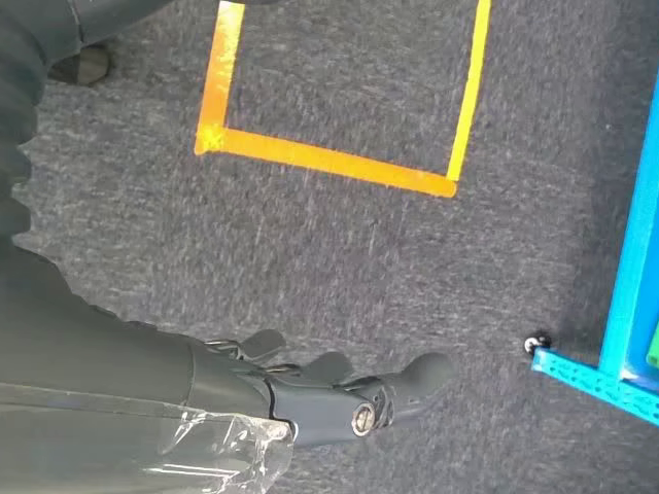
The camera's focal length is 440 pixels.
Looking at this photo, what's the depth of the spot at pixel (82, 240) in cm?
74.8
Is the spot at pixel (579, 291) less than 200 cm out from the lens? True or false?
true
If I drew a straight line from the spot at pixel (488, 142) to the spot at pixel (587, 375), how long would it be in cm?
57.0
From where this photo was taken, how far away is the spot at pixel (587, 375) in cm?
98.5
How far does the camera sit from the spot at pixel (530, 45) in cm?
100.4
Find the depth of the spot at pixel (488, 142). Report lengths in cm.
98.9
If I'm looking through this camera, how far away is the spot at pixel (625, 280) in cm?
99.1
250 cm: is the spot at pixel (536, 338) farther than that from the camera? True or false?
false
